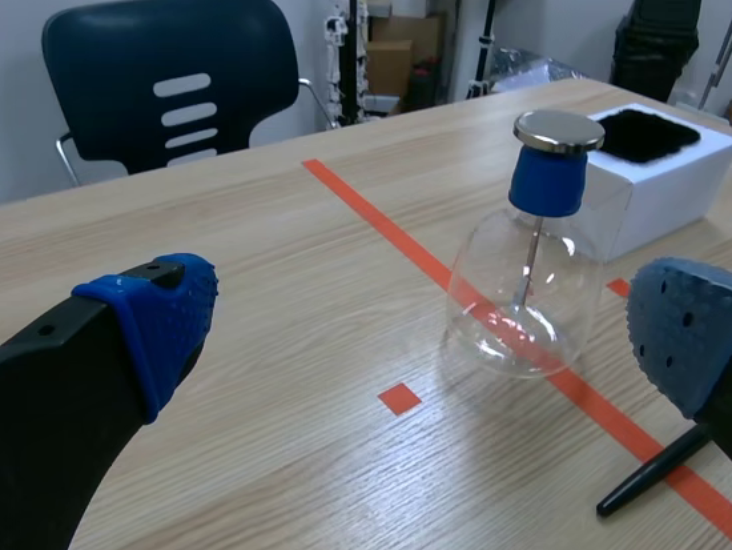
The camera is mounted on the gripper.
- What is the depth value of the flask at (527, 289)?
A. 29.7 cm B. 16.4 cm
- A. 29.7 cm
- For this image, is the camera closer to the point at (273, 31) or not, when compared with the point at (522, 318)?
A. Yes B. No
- B. No
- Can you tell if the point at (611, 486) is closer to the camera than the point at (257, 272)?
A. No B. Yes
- B. Yes
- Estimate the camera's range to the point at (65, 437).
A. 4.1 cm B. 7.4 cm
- B. 7.4 cm
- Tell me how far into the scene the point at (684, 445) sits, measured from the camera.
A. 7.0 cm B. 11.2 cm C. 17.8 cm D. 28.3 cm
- D. 28.3 cm
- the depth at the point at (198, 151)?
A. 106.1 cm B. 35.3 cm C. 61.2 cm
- A. 106.1 cm
